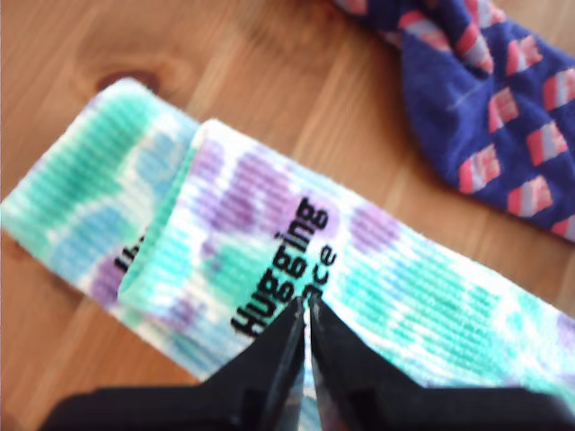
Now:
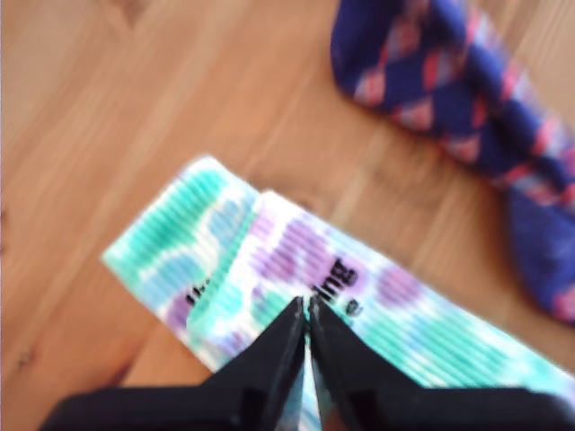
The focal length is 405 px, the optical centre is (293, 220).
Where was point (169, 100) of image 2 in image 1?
out of view
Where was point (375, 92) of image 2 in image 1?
out of view
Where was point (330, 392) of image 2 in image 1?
on the gripper
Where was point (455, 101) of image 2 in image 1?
out of view
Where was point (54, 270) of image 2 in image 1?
out of view
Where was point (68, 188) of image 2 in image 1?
out of view
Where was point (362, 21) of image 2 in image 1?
out of view
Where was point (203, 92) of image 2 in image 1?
out of view
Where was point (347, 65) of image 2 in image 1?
out of view
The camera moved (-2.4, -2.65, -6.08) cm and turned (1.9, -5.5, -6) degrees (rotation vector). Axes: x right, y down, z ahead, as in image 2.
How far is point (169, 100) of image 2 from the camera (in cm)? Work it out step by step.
In image 1: out of view, so can't triangulate
Depth by eye ~ 22.9 cm
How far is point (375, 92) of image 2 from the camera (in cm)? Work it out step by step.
In image 1: out of view, so can't triangulate
Depth by eye ~ 23.0 cm
